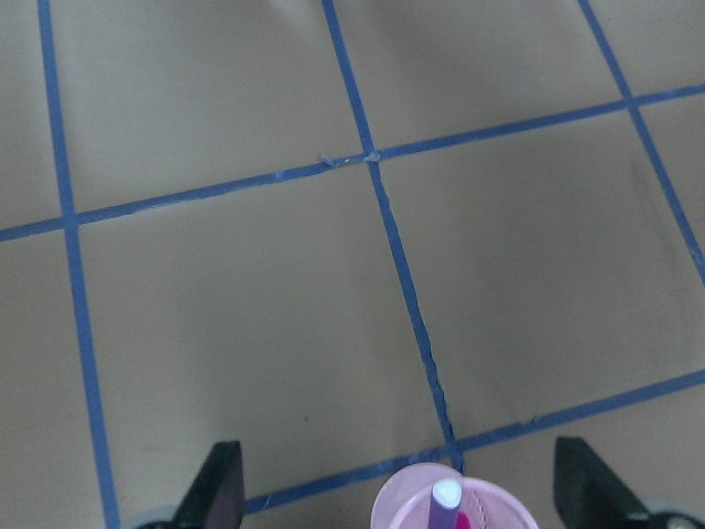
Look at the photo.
Seen from the camera, the spot at pixel (451, 309) lies at a depth of 0.400 metres.
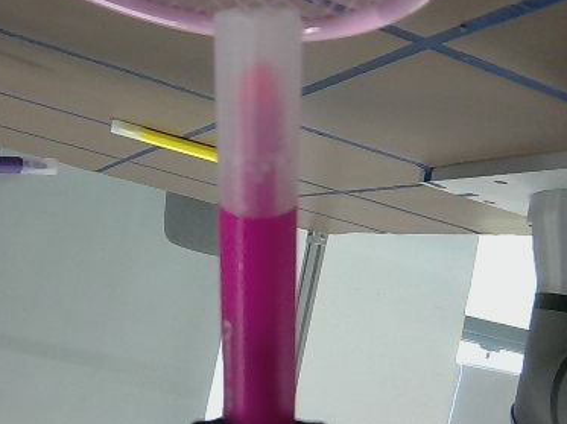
Seen from the camera, the spot at pixel (271, 181) lies at a depth of 0.132 metres.
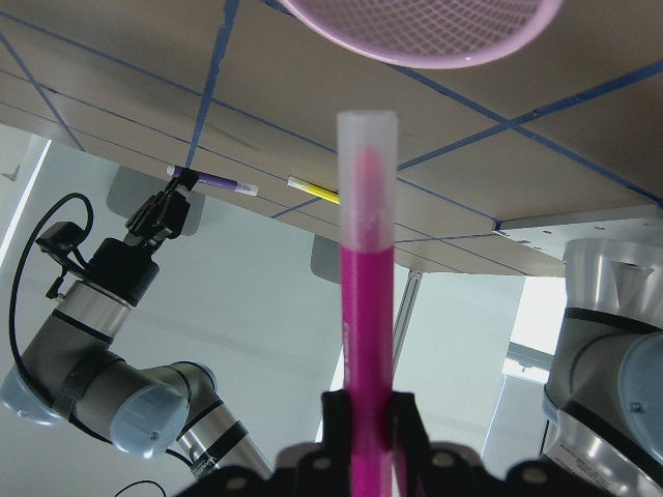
Seen from the camera, the spot at pixel (449, 167) lies at a depth of 0.541 metres.
